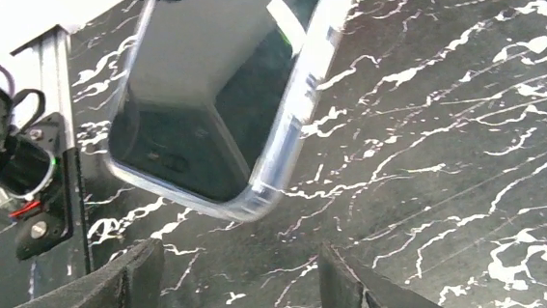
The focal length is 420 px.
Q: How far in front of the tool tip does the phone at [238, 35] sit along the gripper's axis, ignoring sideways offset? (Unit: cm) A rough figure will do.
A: 3
